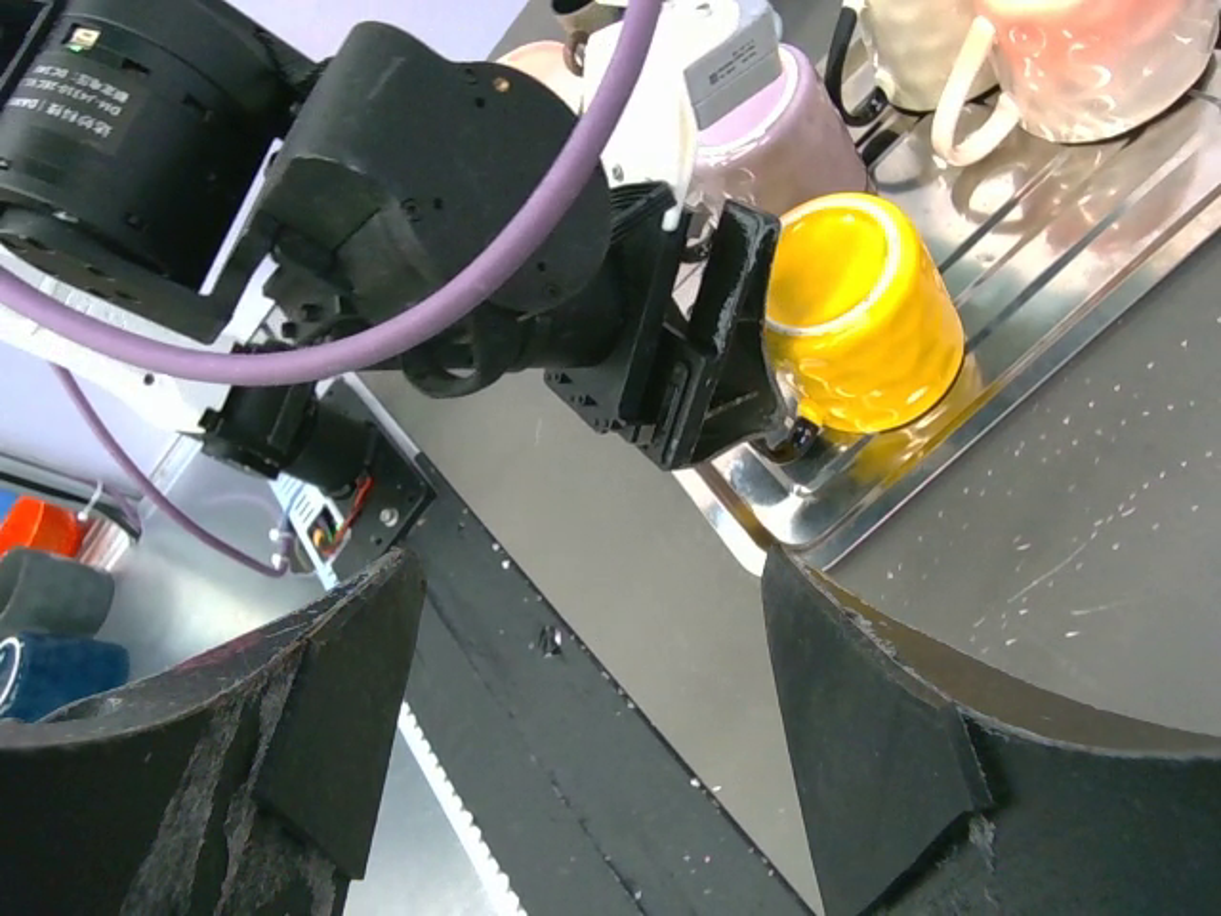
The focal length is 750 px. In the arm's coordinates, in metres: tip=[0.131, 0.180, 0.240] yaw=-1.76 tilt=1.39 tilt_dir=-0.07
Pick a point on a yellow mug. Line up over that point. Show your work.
Yellow mug: at (867, 342)
Spot straight below the gripper: (889, 720)
Offset right in the image: about 0.034 m (measured in the arm's xy plane; from this camera angle, the point appears left of the landing spot)
Offset up in the image: about 0.138 m
Image right, in the arm's axes = (cos(yaw), sin(yaw)) = (cos(-1.76), sin(-1.76)) = (-0.188, -0.982)
Image up, in the arm's axes = (-sin(yaw), cos(yaw)) = (0.982, -0.188)
Move = offset right * image right + offset up * image up = 0.034 * (-0.188, -0.982) + 0.138 * (0.982, -0.188) = (0.129, -0.059) m
Target = tip + move = (0.131, 0.180) + (0.129, -0.059) = (0.260, 0.121) m
Distance to move = sqrt(0.129^2 + (-0.059)^2) = 0.142 m
Lined up before the move (within 0.02 m)? 0.142 >= 0.02, so no
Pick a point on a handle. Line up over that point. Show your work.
Handle: at (960, 153)
Spot straight below the gripper: (889, 720)
Offset right in the image: about 0.088 m
Offset up in the image: about 0.272 m
Image right, in the arm's axes = (cos(yaw), sin(yaw)) = (cos(-1.76), sin(-1.76)) = (-0.188, -0.982)
Image up, in the arm's axes = (-sin(yaw), cos(yaw)) = (0.982, -0.188)
Move = offset right * image right + offset up * image up = 0.088 * (-0.188, -0.982) + 0.272 * (0.982, -0.188) = (0.251, -0.138) m
Target = tip + move = (0.131, 0.180) + (0.251, -0.138) = (0.382, 0.042) m
Distance to move = sqrt(0.251^2 + (-0.138)^2) = 0.286 m
Lined up before the move (within 0.02 m)? 0.286 >= 0.02, so no
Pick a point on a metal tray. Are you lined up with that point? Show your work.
Metal tray: at (1050, 237)
Spot straight below the gripper: (889, 720)
Offset right in the image: about 0.115 m
Offset up in the image: about 0.214 m
Image right, in the arm's axes = (cos(yaw), sin(yaw)) = (cos(-1.76), sin(-1.76)) = (-0.188, -0.982)
Image up, in the arm's axes = (-sin(yaw), cos(yaw)) = (0.982, -0.188)
Move = offset right * image right + offset up * image up = 0.115 * (-0.188, -0.982) + 0.214 * (0.982, -0.188) = (0.189, -0.153) m
Target = tip + move = (0.131, 0.180) + (0.189, -0.153) = (0.320, 0.027) m
Distance to move = sqrt(0.189^2 + (-0.153)^2) = 0.243 m
Lined up (within 0.02 m)? 0.243 >= 0.02, so no
